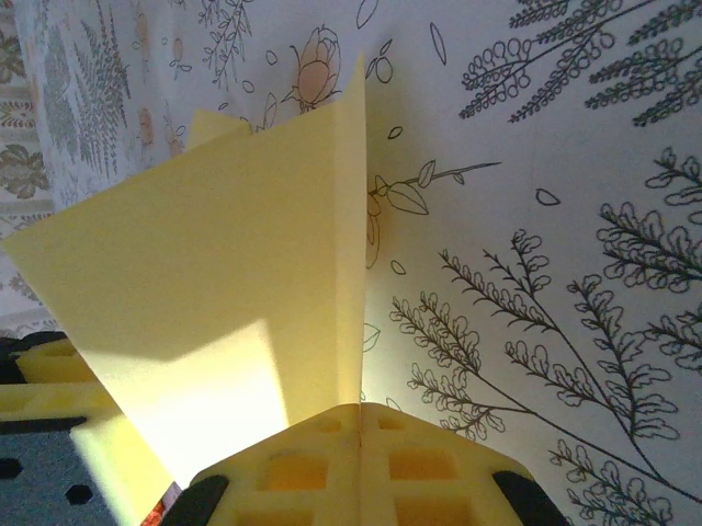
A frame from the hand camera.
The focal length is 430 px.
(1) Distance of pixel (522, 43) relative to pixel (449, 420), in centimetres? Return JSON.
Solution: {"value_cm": 7.6}
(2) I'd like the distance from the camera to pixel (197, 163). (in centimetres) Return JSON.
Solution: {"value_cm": 9.9}
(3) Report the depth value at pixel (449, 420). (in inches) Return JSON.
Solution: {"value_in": 3.8}
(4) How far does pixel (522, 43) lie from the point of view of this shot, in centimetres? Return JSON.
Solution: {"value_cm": 6.9}
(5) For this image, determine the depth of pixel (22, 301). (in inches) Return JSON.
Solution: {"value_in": 21.8}
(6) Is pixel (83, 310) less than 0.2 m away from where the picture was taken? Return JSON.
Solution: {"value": true}
